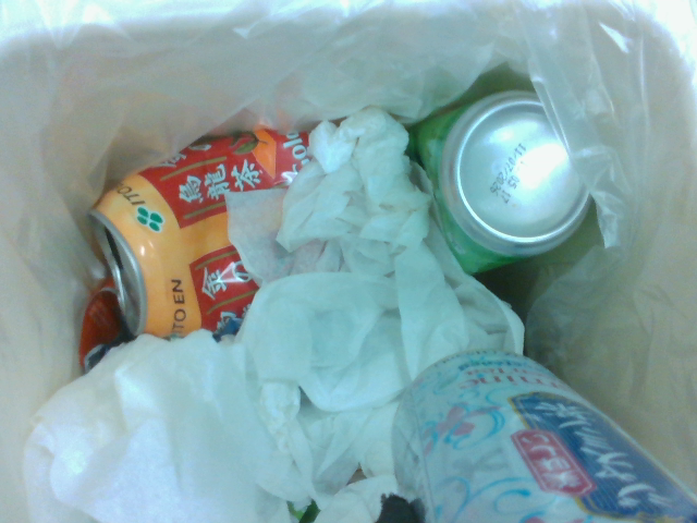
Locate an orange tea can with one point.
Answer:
(185, 251)

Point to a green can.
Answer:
[513,174]

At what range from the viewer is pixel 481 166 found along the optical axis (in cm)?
21.2

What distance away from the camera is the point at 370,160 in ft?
0.764

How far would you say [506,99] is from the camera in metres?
0.211
